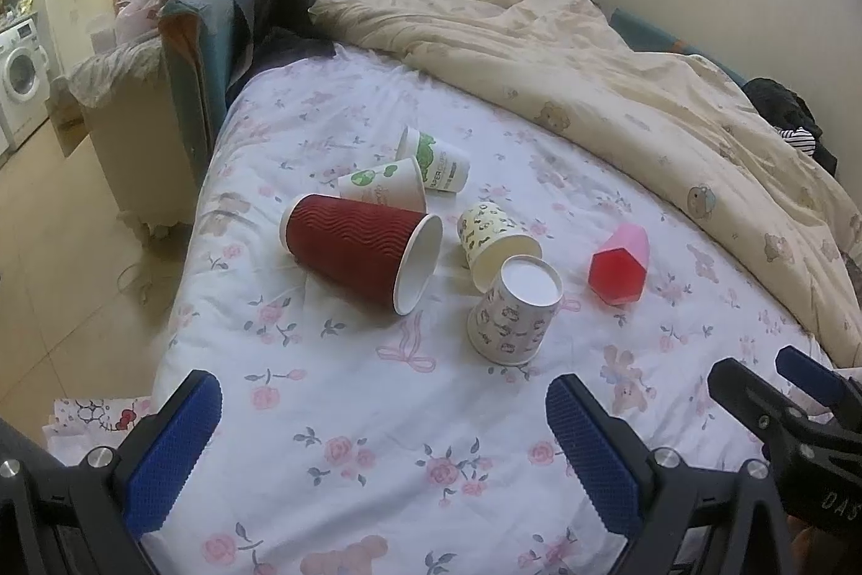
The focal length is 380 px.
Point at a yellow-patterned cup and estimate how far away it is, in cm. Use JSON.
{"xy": [494, 240], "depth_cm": 31.3}
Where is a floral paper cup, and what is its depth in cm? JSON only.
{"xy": [514, 312], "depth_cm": 26.8}
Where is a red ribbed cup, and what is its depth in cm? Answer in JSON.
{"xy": [361, 254], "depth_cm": 29.3}
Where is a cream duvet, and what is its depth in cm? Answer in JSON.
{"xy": [598, 71], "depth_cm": 74.1}
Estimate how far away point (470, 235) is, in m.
0.34
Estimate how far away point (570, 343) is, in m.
0.32
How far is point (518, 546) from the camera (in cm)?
18.2
